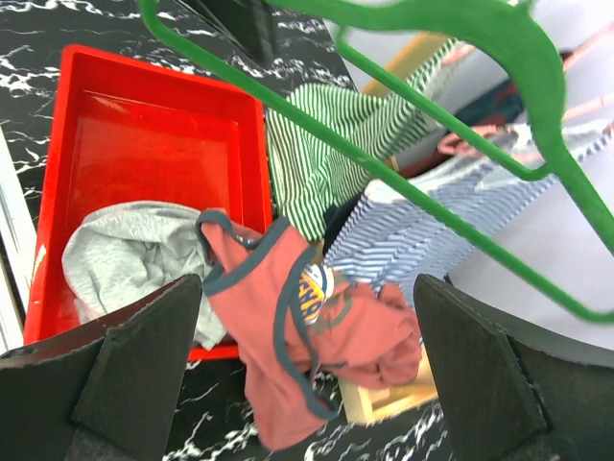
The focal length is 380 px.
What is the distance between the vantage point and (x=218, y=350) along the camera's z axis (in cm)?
47.2

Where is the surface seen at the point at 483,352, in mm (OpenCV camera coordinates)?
(42, 29, 91)

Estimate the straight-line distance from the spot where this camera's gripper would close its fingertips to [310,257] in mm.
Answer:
372

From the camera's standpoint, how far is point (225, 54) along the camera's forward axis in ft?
2.454

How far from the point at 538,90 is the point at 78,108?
59.7 cm

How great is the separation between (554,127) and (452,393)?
0.533 ft

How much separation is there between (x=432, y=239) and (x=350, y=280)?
0.482 feet

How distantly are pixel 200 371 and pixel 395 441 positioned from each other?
35.8cm

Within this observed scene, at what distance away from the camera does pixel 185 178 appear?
61.3 centimetres

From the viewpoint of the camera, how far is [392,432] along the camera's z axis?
641 millimetres

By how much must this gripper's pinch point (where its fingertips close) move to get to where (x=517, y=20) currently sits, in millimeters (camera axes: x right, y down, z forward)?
(99, -120, 26)

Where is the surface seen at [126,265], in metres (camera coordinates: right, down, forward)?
(-0.231, 0.039, 0.468)

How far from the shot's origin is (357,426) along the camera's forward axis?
0.613 m

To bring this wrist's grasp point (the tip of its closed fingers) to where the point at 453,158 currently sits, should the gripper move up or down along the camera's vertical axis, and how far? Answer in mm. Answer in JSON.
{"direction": "up", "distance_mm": 95}

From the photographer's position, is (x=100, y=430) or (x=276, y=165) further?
(x=276, y=165)

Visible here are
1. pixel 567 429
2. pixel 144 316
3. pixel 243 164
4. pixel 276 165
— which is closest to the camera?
pixel 567 429

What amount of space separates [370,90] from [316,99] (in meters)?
0.112

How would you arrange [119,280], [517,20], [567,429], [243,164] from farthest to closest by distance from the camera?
[243,164], [119,280], [517,20], [567,429]

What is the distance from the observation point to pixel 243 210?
0.640 metres

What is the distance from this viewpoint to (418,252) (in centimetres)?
58.6

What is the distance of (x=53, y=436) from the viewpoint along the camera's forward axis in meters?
0.066

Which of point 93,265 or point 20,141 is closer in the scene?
point 93,265

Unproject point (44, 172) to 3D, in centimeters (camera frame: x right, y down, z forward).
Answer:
(-37.2, -8.7, 51.9)

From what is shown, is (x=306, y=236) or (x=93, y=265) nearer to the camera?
(x=93, y=265)

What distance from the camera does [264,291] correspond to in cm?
48.3

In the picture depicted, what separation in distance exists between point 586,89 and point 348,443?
0.659m

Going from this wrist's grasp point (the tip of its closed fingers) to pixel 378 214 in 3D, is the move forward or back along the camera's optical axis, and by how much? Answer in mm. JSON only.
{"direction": "forward", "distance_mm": 310}
